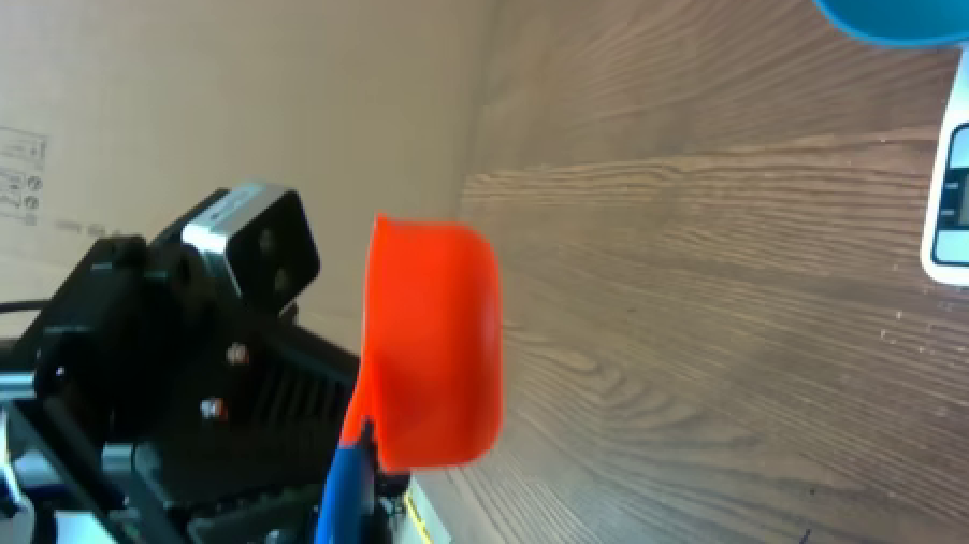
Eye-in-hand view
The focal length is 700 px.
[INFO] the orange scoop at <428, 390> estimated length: 57 millimetres
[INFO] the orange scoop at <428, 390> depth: 149 millimetres
